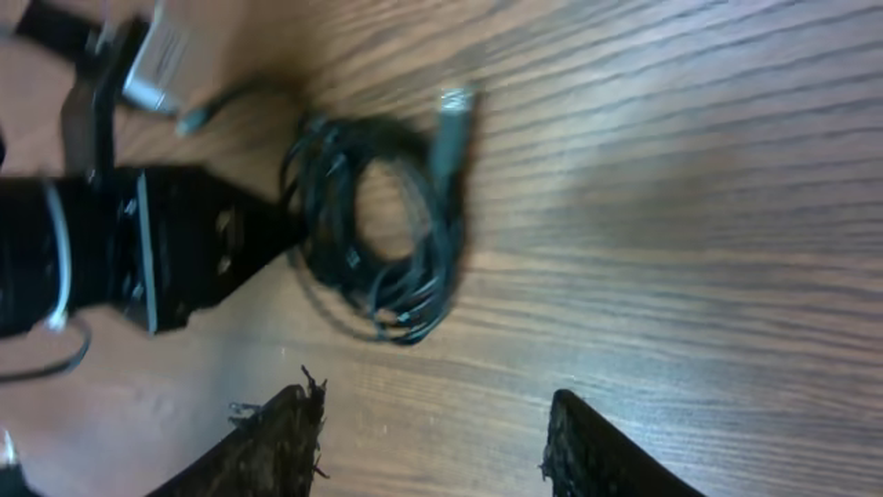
Query: To have my jaws aim straight at the silvery plug @ 453,119, which way in my camera view: up or down?
1: up
2: down
Result: 1
Query: Estimate the camera's range to the silvery plug @ 453,119.
1: 40cm
2: 13cm
3: 23cm
Result: 3
